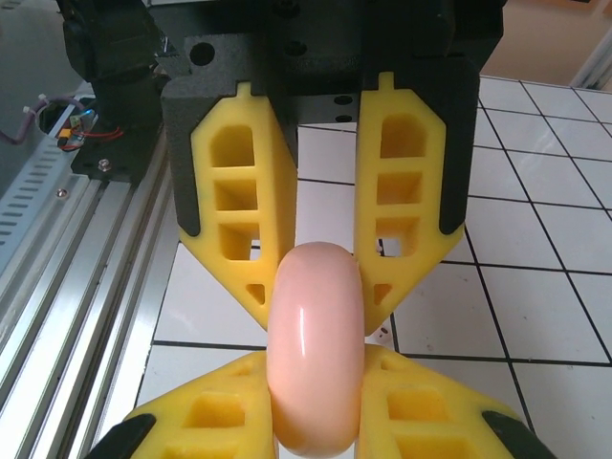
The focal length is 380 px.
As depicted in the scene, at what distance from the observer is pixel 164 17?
0.301ft

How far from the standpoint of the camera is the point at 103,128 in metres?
0.42

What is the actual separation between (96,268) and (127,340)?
0.251 ft

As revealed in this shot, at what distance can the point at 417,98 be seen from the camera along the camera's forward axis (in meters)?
0.09

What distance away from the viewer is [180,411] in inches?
2.65

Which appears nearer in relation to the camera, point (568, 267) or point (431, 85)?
point (431, 85)

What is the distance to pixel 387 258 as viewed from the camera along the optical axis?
93mm

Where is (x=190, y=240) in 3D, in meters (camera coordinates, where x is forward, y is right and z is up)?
(0.096, -0.029, -0.002)

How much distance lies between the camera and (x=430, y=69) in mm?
83

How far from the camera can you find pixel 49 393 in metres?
0.26

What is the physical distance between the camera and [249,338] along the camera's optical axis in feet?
1.01

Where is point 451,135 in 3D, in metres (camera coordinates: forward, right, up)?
(0.086, 0.033, 0.022)

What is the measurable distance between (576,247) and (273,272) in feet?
1.48

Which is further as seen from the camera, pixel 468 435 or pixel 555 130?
pixel 555 130

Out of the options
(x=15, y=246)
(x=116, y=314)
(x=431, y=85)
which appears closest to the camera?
(x=431, y=85)

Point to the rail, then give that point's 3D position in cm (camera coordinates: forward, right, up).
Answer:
(76, 249), at (33.9, -20.7, -1.4)

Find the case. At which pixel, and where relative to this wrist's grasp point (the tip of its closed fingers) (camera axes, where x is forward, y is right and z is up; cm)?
[316,344], offset (-2.0, 0.0, 1.3)

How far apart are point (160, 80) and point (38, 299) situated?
0.873 ft

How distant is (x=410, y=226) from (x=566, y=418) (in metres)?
0.31
